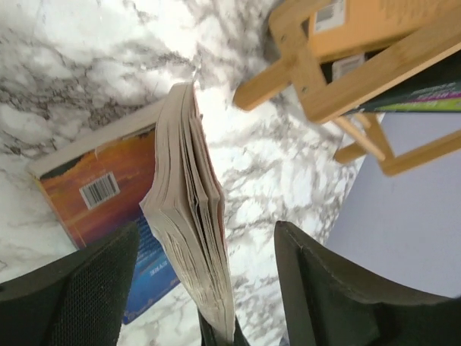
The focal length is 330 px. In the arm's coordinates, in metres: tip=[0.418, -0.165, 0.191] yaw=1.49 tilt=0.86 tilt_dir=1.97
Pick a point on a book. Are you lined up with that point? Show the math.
Book: pixel (94, 176)
Going straight down, the gripper lands at: (174, 208)
Error right in the image: about 0.017 m, ignoring height (the point only appears left of the landing spot because of the viewpoint)
Error up in the image: about -0.037 m, ignoring height (the point only appears above the landing spot because of the viewpoint)
Image right, in the arm's axes = (cos(yaw), sin(yaw)) = (cos(1.49), sin(1.49)) = (0.081, 0.997)
Image up, in the arm's axes = (-sin(yaw), cos(yaw)) = (-0.997, 0.081)
Move = error right * image right + error up * image up = 0.017 * (0.081, 0.997) + (-0.037) * (-0.997, 0.081) = (0.038, 0.014) m
Goal = tip + move = (0.418, -0.165) + (0.038, 0.014) = (0.456, -0.151) m
Distance to move = sqrt(0.038^2 + 0.014^2) = 0.040 m
Lined up (within 0.02 m)? 0.040 >= 0.02, so no
